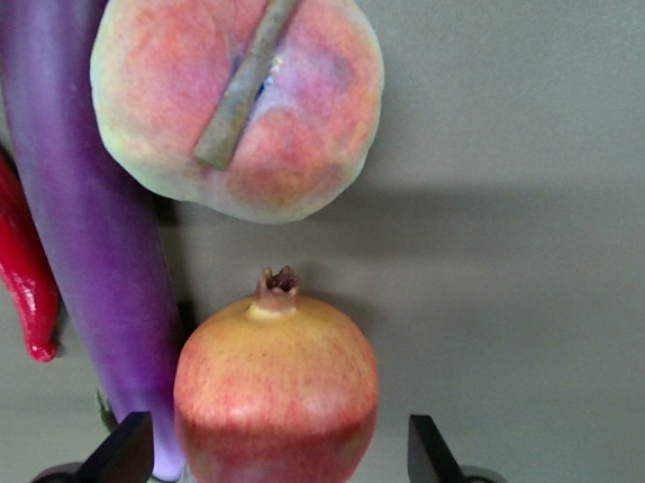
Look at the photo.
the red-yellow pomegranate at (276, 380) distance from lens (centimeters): 13.4
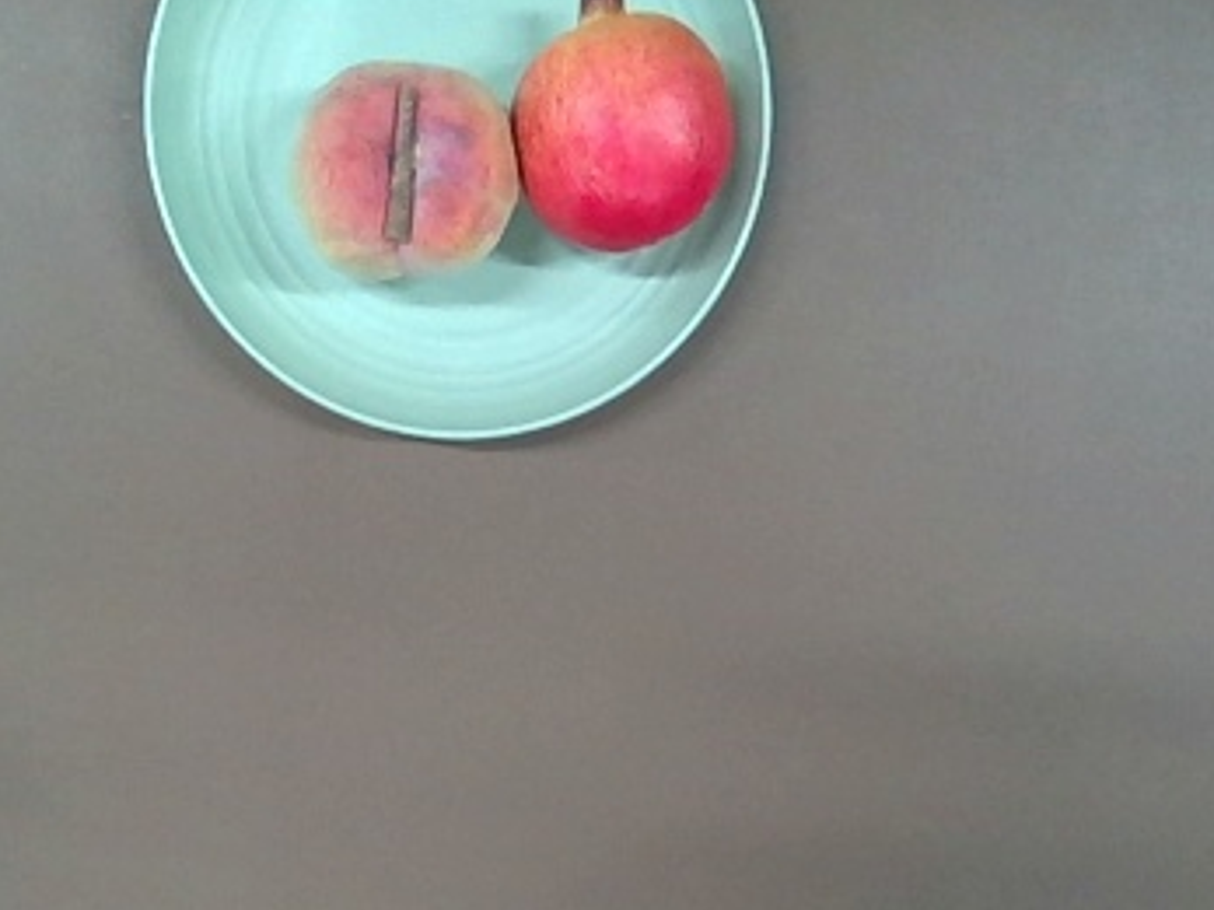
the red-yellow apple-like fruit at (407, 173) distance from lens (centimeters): 44.8
